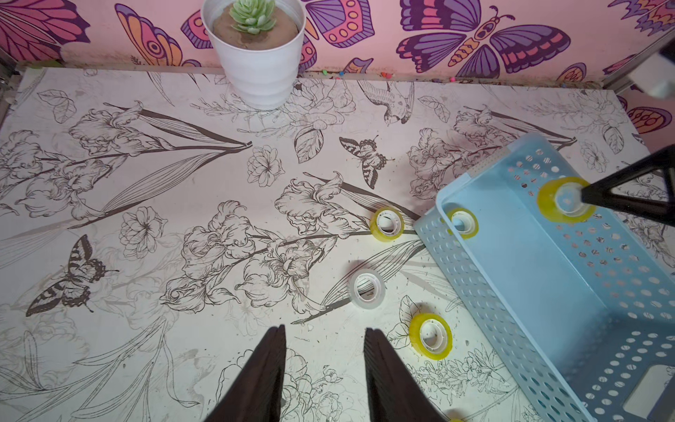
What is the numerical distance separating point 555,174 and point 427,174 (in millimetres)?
158

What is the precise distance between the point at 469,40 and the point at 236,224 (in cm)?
49.0

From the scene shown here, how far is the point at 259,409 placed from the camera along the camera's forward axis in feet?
0.21

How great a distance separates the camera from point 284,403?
10.44 inches

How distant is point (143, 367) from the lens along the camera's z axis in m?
0.26

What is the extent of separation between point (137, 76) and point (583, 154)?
797 mm

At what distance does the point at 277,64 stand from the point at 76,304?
0.36m

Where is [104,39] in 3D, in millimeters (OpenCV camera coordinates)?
(-355, -251, 378)

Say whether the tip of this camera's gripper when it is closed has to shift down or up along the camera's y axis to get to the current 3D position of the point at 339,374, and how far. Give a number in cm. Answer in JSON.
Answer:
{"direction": "down", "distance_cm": 13.6}

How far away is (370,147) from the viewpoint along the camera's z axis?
392 mm

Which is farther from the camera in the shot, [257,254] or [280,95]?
[280,95]

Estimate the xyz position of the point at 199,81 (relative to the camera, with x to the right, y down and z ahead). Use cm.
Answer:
(-21.2, -19.6, 39.6)

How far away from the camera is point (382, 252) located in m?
0.34

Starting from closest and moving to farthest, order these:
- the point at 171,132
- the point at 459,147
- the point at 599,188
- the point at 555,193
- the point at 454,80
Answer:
the point at 599,188 < the point at 555,193 < the point at 171,132 < the point at 459,147 < the point at 454,80

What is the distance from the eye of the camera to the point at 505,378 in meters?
0.30

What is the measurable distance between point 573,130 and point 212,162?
2.181 ft

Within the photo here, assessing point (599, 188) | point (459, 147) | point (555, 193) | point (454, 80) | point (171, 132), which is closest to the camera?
point (599, 188)

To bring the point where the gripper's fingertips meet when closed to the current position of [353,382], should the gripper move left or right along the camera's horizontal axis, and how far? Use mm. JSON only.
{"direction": "right", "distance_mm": 32}

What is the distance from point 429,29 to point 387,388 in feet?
1.61

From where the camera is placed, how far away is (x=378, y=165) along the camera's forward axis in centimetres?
38.3

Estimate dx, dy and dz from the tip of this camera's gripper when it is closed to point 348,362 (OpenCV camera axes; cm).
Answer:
(2.7, 12.6, 19.1)

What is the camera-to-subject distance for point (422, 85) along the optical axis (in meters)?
0.46

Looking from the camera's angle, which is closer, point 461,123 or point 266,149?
point 266,149

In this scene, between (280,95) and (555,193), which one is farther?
(280,95)

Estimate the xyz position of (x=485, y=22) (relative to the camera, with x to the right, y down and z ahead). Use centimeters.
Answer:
(26.6, -28.8, 39.4)

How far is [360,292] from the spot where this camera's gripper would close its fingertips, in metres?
0.23

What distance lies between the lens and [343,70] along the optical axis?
452 mm
